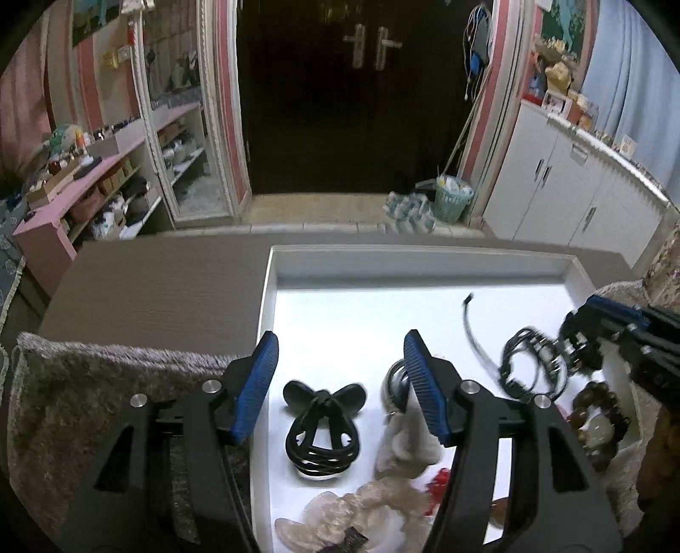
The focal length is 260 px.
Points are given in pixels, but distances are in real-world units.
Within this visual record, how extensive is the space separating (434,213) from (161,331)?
1719 mm

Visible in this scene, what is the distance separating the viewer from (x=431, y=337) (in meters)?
0.185

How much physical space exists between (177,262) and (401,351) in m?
0.222

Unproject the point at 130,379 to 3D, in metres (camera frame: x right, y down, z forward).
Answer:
(-0.156, 0.080, 0.136)

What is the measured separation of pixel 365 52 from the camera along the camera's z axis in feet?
3.489

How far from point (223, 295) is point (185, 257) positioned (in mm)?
73

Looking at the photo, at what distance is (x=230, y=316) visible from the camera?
19.0cm

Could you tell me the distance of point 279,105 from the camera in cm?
127.3

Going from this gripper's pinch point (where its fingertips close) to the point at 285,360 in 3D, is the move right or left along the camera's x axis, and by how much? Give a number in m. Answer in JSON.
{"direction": "left", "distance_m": 0.036}

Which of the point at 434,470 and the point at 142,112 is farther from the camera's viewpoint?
the point at 142,112

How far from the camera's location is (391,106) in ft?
4.318

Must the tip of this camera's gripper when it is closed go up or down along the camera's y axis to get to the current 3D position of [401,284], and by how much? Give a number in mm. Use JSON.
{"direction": "up", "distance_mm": 24}

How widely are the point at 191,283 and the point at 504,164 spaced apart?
5.407ft

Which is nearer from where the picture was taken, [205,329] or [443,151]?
[205,329]

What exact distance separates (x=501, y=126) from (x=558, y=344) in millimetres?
1519

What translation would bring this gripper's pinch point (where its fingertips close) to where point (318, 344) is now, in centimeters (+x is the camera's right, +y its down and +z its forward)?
(-1.5, 1.5, 4.5)

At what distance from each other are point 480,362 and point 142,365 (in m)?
0.256

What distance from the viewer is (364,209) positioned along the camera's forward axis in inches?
65.61

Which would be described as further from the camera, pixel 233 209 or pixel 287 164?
pixel 287 164

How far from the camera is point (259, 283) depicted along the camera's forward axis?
0.215 metres

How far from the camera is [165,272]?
0.215 m

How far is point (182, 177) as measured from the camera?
1.483 meters

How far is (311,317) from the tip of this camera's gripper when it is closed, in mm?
63

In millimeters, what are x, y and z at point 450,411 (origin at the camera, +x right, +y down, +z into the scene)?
(34, 43, 67)

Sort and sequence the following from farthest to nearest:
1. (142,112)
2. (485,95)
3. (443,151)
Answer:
(443,151), (485,95), (142,112)

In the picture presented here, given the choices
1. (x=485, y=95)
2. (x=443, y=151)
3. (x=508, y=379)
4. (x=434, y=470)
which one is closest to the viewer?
(x=434, y=470)

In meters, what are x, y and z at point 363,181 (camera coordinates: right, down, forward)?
(0.161, -0.613, 1.706)
